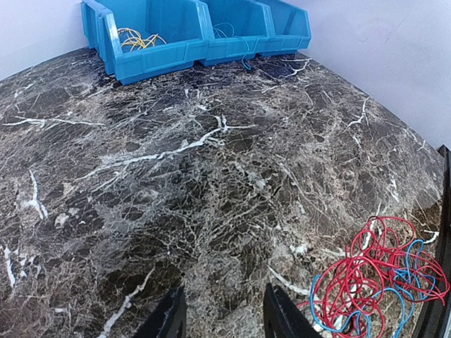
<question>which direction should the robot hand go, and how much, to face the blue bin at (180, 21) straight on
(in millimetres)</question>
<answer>71 millimetres to the left and 174 millimetres up.</answer>
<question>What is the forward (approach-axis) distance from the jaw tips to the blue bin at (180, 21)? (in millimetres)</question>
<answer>364 millimetres in the pointing direction.</answer>
